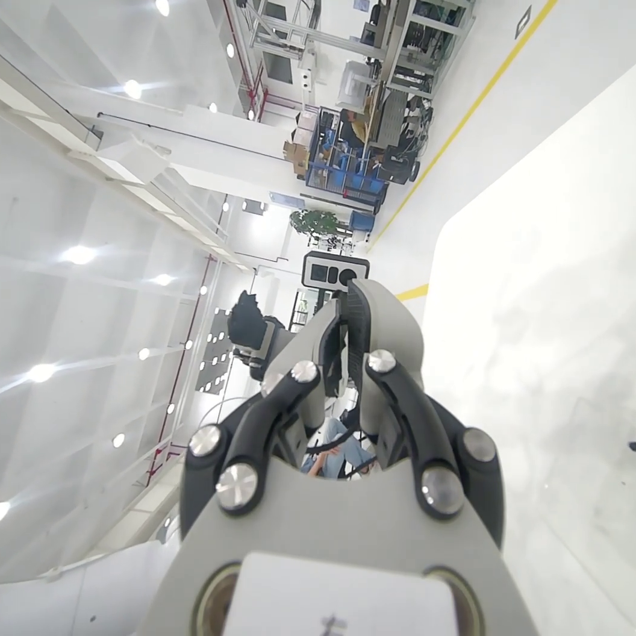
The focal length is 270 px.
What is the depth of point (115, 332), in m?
4.70
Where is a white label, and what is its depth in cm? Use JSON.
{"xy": [283, 595], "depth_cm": 4.5}
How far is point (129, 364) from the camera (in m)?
5.03
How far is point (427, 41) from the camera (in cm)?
301.6
